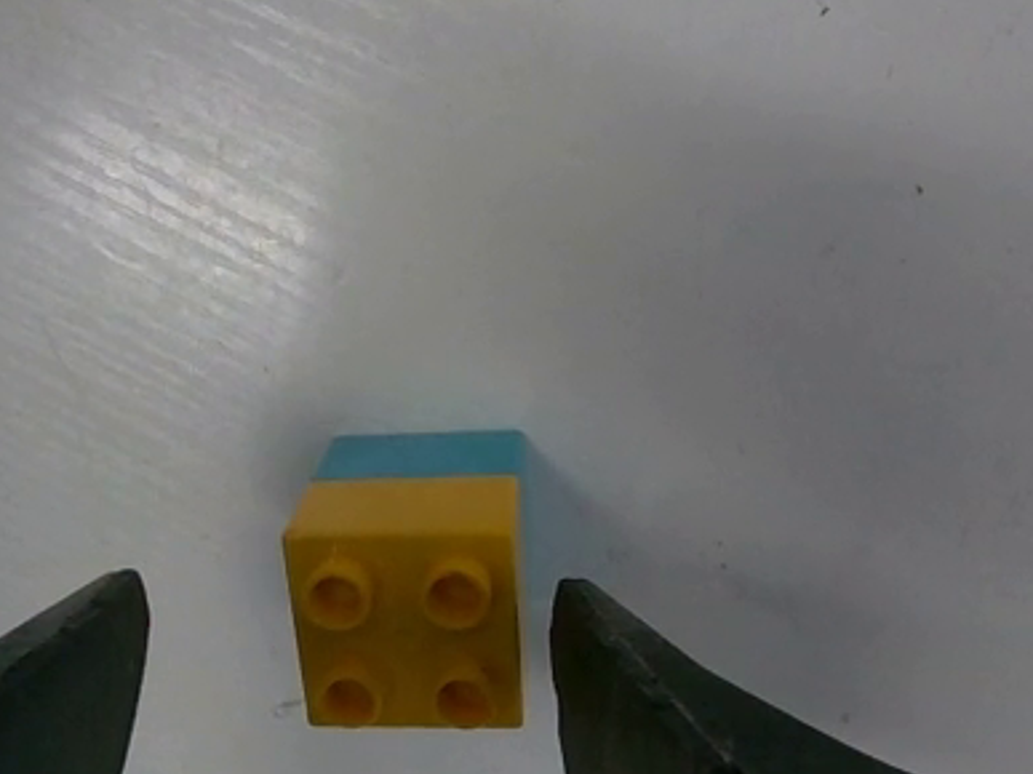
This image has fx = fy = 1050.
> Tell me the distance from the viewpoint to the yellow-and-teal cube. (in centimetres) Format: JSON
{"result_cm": 14}
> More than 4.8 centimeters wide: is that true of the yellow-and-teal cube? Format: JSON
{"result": false}
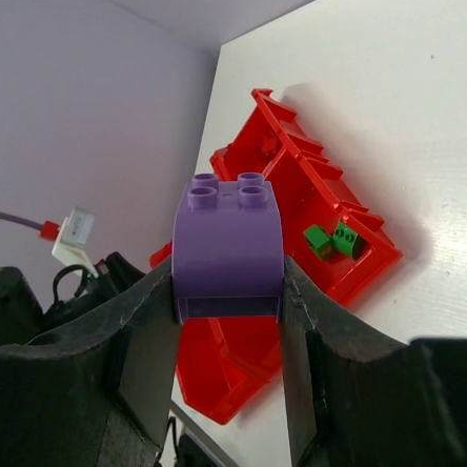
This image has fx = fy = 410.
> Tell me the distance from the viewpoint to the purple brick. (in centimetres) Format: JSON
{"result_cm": 12}
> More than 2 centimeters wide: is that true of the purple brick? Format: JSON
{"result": true}
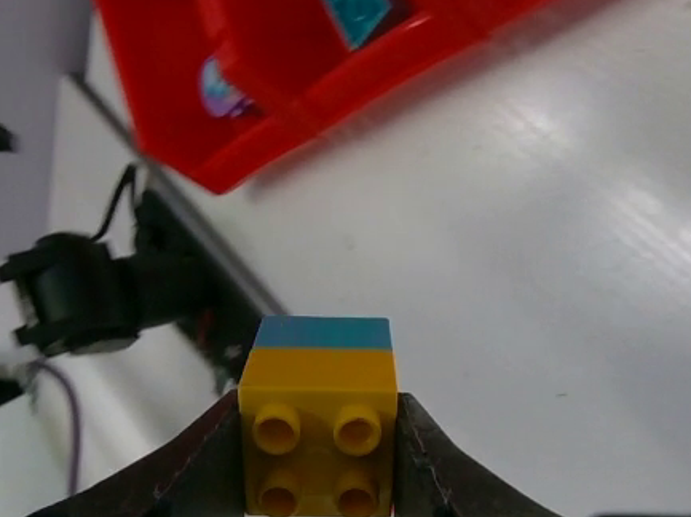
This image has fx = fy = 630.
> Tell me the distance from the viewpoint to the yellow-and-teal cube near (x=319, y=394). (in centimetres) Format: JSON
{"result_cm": 12}
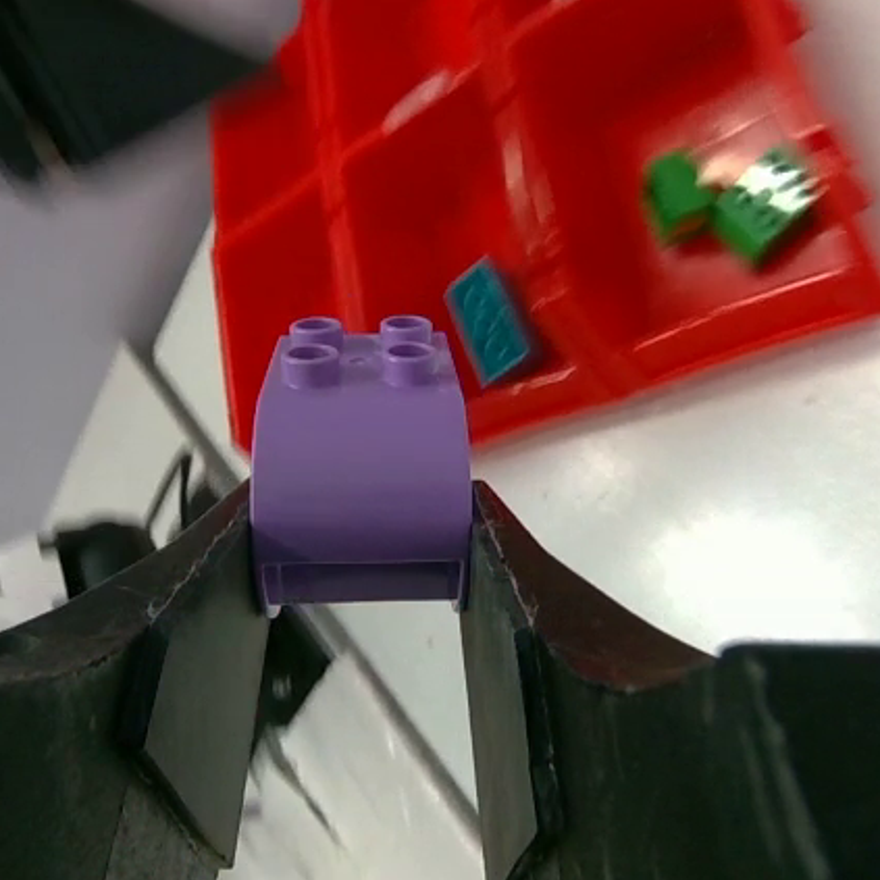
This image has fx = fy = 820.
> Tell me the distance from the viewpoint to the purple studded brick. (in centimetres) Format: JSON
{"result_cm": 12}
